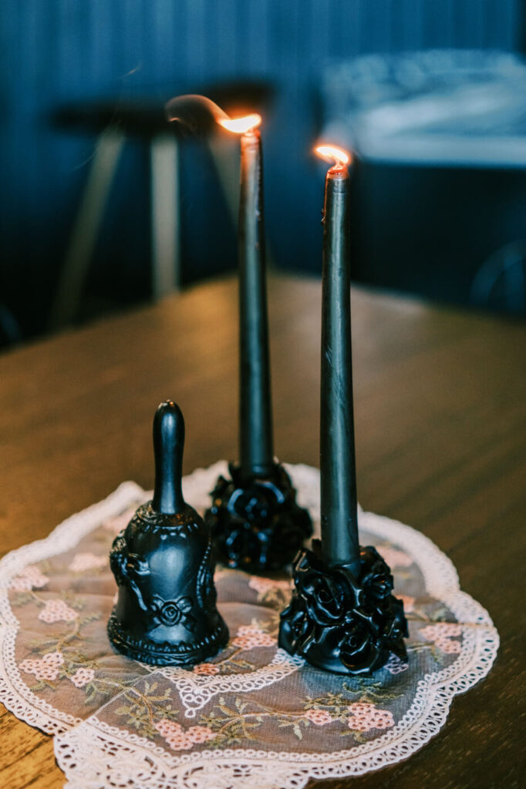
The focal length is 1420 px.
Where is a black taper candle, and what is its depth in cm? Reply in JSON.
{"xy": [335, 379], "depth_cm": 72.5}
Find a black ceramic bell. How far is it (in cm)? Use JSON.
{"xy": [166, 566], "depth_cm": 75.4}
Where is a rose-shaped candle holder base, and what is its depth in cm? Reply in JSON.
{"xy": [343, 614], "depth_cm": 76.3}
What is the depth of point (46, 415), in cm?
111.5
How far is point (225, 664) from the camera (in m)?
0.790
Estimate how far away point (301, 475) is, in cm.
102.6
